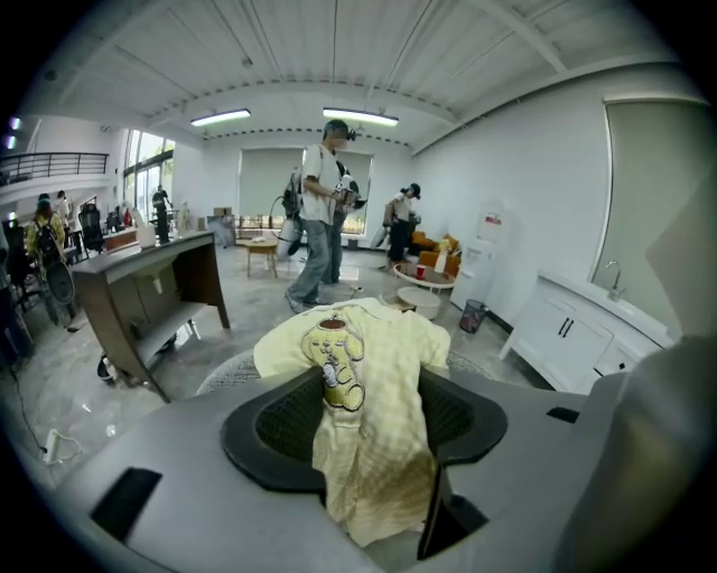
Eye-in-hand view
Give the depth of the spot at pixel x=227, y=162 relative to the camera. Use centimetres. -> 290.3
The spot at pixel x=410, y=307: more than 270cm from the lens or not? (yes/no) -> No.
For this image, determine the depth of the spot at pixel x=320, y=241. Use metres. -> 1.324
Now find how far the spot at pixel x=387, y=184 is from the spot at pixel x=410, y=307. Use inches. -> 143.1
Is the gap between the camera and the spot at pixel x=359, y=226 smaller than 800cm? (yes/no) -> Yes.
